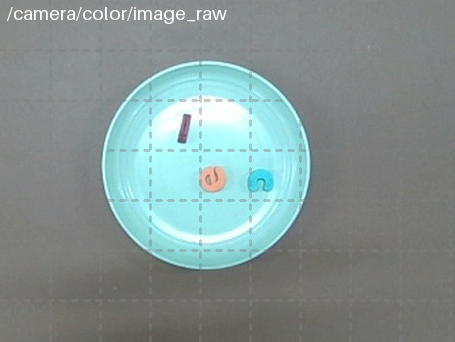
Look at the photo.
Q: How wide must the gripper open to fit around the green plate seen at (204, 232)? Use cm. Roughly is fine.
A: about 20 centimetres
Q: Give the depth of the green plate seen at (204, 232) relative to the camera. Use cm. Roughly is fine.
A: about 53 centimetres
